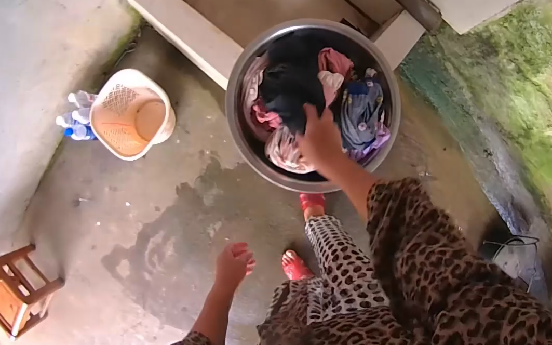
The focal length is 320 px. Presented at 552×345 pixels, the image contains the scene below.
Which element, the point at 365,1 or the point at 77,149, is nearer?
the point at 365,1

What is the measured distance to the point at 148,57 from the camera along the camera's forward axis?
1.241 meters

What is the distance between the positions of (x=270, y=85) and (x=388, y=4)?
0.604 m

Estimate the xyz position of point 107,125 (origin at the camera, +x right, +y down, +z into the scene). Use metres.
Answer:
(-0.612, -0.148, 1.037)

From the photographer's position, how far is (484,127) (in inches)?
48.68

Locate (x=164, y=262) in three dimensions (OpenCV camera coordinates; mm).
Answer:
(-487, 410, 1324)

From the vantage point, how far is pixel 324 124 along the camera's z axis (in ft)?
1.910

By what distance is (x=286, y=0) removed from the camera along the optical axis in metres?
1.053

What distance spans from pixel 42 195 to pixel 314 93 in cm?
146.6

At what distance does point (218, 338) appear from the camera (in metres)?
0.479

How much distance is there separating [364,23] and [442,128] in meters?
0.587

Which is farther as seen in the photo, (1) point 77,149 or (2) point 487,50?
(1) point 77,149

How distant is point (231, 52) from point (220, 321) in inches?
28.45

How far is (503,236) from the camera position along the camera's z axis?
1.301 meters

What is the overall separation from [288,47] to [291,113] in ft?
0.694

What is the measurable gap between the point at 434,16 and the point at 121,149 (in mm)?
1130

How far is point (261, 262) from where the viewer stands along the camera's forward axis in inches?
50.88

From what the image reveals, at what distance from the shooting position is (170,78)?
1.237 m

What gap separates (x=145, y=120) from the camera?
1235 millimetres

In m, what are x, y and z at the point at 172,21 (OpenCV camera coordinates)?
(-0.328, -0.462, 0.882)

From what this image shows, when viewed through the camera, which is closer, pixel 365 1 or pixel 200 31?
pixel 200 31
